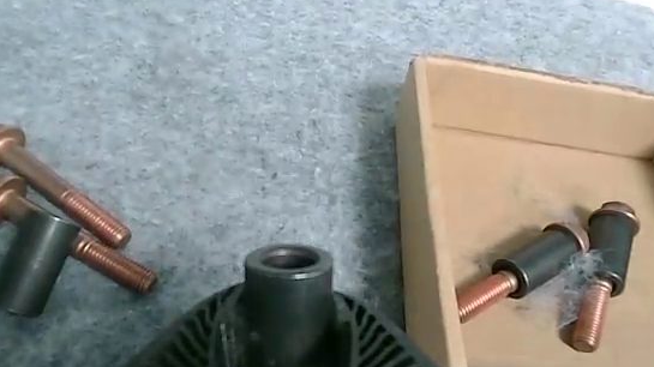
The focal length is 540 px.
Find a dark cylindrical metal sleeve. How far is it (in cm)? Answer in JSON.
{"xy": [287, 300], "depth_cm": 11.0}
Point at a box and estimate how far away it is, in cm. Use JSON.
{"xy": [509, 150], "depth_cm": 27.7}
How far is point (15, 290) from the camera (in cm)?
17.6
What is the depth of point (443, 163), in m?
0.263
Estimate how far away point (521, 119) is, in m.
0.272
